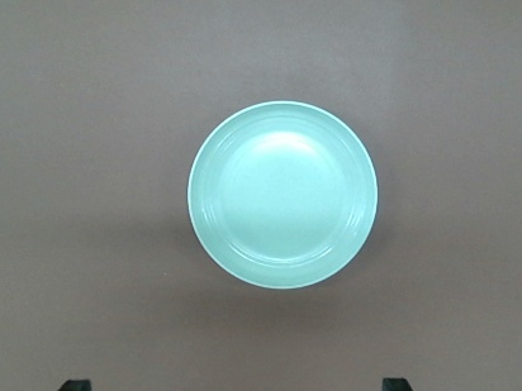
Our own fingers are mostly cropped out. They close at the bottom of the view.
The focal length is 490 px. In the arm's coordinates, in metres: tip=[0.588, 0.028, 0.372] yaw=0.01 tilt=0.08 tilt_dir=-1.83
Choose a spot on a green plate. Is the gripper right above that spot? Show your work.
Green plate: at (283, 194)
Where the gripper would land: (266, 205)
Error right in the image ≈ 0.018 m
Error up in the image ≈ 0.012 m
Image right, in the arm's axes = (cos(yaw), sin(yaw)) = (cos(0.01), sin(0.01)) = (1.000, 0.010)
Image up, in the arm's axes = (-sin(yaw), cos(yaw)) = (-0.010, 1.000)
Move = error right * image right + error up * image up = 0.018 * (1.000, 0.010) + 0.012 * (-0.010, 1.000) = (0.018, 0.012) m
New position = tip + move = (0.588, 0.028) + (0.018, 0.012) = (0.606, 0.040) m
Length of the move = sqrt(0.018^2 + 0.012^2) = 0.022 m
Lined up (within 0.02 m)? 0.022 >= 0.02, so no
